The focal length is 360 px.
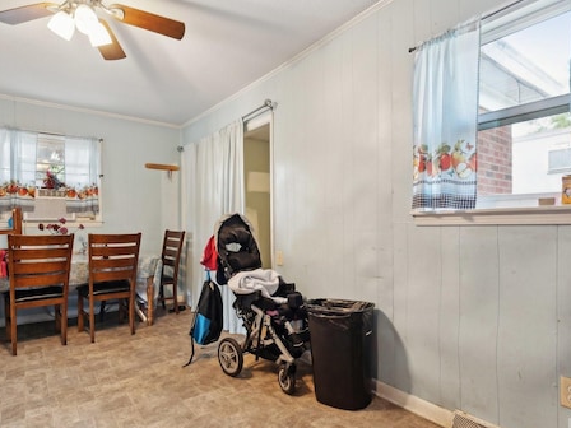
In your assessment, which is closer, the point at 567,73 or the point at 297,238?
the point at 567,73

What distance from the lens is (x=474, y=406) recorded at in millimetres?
1783

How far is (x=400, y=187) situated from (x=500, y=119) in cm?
62

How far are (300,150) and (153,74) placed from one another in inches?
65.0

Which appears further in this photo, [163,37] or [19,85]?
[19,85]

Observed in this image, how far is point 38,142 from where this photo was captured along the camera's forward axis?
4201 millimetres

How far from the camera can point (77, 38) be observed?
2.76 metres

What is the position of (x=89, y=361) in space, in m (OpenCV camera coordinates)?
(-1.58, 1.19, 2.87)

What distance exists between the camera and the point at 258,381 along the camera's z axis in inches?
97.3

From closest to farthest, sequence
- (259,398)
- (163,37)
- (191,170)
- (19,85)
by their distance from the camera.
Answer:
1. (259,398)
2. (163,37)
3. (19,85)
4. (191,170)

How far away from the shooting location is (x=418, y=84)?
6.58 feet

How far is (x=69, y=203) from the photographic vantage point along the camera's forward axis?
4.36m

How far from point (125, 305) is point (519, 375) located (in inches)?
148

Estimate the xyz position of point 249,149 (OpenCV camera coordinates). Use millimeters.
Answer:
(-430, -765, 4268)

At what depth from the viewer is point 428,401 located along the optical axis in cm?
198

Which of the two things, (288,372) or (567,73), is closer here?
(567,73)

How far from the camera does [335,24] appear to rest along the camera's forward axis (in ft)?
8.35

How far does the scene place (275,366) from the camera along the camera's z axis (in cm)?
274

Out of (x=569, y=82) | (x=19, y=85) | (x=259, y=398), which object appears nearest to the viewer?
(x=569, y=82)

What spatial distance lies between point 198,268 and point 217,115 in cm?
189

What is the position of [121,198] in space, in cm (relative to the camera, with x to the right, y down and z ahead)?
(-216, -21, 475)

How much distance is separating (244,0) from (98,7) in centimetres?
85

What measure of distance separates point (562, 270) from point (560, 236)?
0.15 meters
